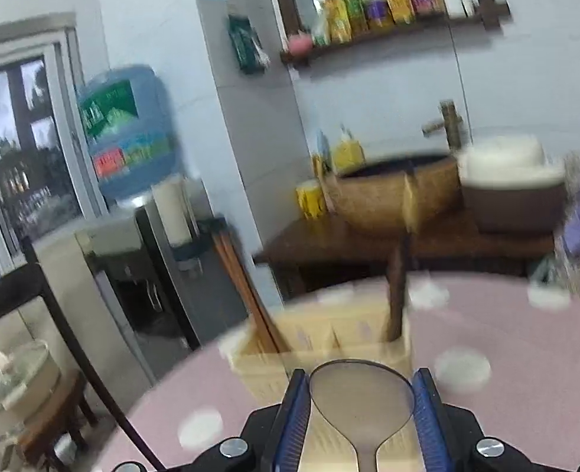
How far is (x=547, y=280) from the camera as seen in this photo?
0.632 m

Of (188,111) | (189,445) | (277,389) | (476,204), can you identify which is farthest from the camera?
(188,111)

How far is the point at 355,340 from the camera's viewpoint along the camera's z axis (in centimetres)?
30.8

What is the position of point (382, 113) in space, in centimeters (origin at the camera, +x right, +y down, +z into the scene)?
(29.5, -42.1, 115.8)

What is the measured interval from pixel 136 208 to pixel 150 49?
1.823 ft

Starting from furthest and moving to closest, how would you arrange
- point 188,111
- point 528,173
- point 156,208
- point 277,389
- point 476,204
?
point 188,111 > point 156,208 > point 476,204 > point 528,173 > point 277,389

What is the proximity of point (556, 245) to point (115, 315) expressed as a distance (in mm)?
1316

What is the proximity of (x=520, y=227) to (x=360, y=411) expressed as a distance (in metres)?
0.692

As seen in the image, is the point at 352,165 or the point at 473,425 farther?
the point at 352,165

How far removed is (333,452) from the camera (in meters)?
0.293

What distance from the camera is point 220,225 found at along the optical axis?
1.060 m

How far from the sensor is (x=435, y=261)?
786mm

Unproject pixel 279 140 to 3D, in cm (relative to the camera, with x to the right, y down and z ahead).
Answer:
(-4.4, -32.3, 120.6)

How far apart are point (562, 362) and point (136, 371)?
129.8cm

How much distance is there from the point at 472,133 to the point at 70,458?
4.541ft

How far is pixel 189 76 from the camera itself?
3.282 feet

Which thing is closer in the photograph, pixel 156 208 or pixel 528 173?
pixel 528 173

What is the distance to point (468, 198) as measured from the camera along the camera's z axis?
0.693m

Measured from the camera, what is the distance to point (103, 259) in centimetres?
108.3

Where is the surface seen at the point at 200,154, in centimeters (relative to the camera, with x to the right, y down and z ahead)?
(-28.3, -25.6, 109.2)

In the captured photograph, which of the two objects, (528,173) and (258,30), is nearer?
(528,173)

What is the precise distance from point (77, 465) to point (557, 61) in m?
1.608

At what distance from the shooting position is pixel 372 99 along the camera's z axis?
115.5cm
